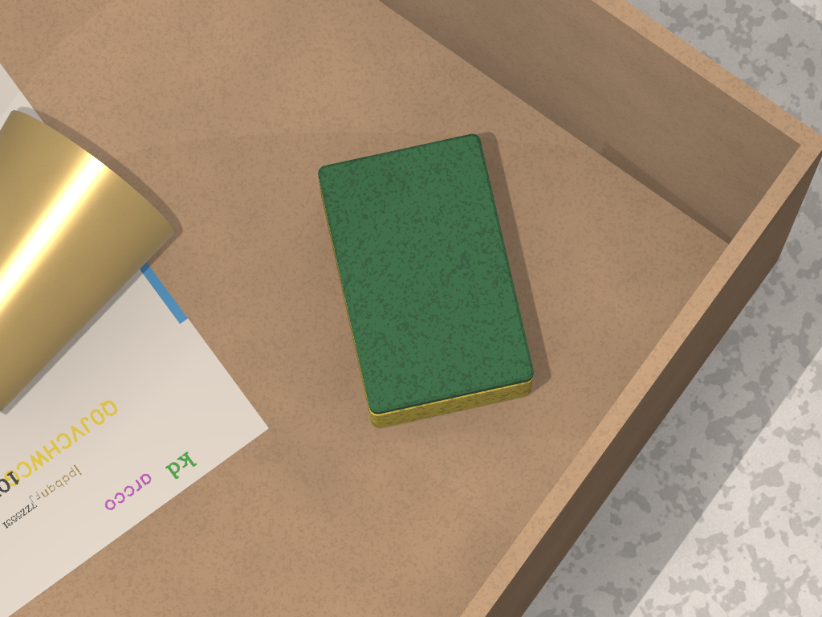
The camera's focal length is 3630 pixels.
Is the sponge at 426,280 less than 290 centimetres out from the lens? Yes or no?
Answer:
Yes.
Please tell me the depth of the spot at 351,81 as seen from the camera. Round it. Write numbers in words.
Answer:
One hundred twenty-six centimetres.
I'd like the distance from the camera to the spot at 167,459. Round it. Write numbers in words.
Answer:
One hundred twenty-four centimetres.
the depth at the spot at 302,221? Round it. Write numbers in words.
Answer:
One hundred twenty-five centimetres.
please estimate depth for the spot at 481,312
Round it. Write numbers in words.
Answer:
One hundred twenty-one centimetres.
